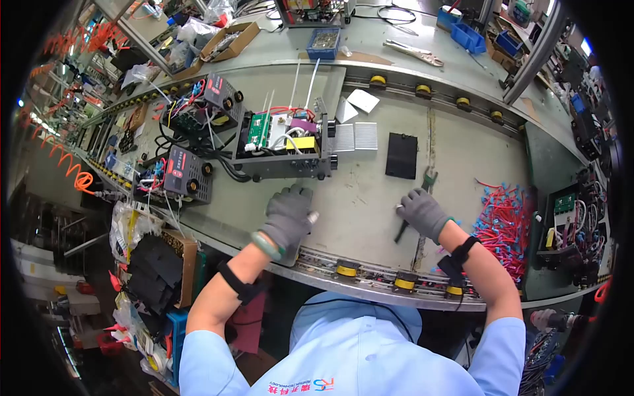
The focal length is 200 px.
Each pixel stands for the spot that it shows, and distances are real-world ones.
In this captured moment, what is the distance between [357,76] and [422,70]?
0.220 meters

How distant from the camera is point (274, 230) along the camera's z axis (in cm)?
36.2

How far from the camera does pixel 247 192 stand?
511 millimetres

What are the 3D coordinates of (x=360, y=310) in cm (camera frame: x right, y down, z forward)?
(11.6, 29.9, 44.0)

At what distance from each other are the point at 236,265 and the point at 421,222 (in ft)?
1.257

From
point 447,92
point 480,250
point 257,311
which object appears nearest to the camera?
point 480,250

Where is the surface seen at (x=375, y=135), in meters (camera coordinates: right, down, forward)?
(0.171, -0.162, 0.535)

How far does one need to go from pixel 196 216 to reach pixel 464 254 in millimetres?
669

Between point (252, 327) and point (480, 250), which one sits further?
point (252, 327)

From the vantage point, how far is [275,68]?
0.623 m

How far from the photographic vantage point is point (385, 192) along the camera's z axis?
0.508 metres

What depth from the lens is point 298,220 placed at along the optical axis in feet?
1.254

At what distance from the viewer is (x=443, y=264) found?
1.141 feet

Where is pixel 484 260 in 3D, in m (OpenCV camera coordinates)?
(0.304, 0.121, 0.250)

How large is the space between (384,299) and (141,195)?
689 millimetres

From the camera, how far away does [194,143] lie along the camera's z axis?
1.835 feet

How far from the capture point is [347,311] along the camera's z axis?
0.444m

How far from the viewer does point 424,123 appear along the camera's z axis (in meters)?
0.525

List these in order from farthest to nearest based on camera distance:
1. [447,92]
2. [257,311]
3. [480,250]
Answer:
[257,311] > [447,92] > [480,250]

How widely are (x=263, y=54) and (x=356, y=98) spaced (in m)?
0.437

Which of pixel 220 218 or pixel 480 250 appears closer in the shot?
pixel 480 250

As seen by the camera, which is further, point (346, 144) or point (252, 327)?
point (252, 327)

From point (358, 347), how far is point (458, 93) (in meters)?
0.719
